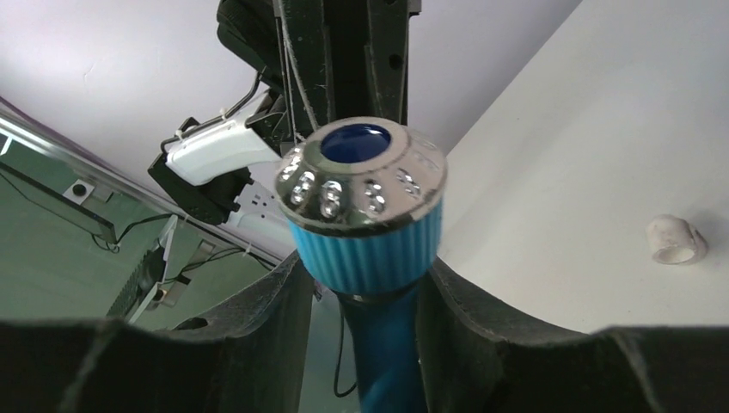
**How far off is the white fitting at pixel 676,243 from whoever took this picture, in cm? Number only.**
32.3

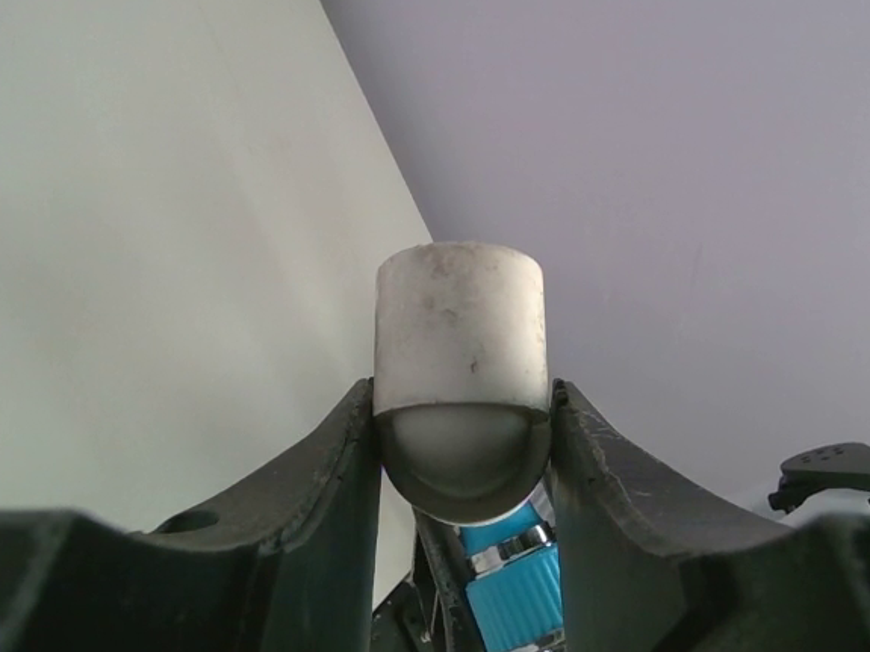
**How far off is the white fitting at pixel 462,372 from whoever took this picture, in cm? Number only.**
11.6

